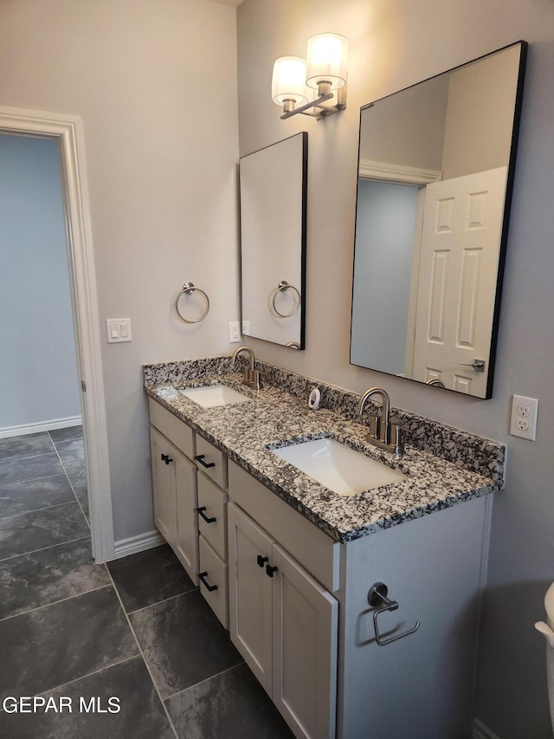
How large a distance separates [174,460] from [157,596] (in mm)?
612

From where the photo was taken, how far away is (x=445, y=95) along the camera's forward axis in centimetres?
138

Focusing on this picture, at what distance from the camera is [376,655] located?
124 centimetres

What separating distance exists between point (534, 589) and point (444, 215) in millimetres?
1048

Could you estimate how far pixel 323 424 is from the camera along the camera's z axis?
1.83 m

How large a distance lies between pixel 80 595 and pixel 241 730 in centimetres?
99

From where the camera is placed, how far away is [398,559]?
1226mm

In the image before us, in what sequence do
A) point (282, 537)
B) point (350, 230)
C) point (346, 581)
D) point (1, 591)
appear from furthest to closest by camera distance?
point (1, 591), point (350, 230), point (282, 537), point (346, 581)

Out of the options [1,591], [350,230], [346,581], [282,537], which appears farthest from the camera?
[1,591]

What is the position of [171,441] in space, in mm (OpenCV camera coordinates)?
(-466, 318, 2188)

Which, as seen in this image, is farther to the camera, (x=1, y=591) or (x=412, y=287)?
(x=1, y=591)

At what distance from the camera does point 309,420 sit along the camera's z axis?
1.88 m

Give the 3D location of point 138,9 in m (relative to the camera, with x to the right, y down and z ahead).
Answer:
(-0.60, -1.55, 2.14)

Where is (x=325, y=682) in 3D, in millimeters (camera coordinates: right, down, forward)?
(120, 779, 1230)

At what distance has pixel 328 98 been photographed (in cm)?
165

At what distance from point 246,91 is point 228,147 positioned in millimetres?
263

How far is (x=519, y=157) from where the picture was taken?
1.22m

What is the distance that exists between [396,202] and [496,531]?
104 centimetres

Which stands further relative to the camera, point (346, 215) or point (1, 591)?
point (1, 591)

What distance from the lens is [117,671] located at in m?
1.79

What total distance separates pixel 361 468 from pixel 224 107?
1878 millimetres

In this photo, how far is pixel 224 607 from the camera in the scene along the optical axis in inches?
71.7

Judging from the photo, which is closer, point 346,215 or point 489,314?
point 489,314
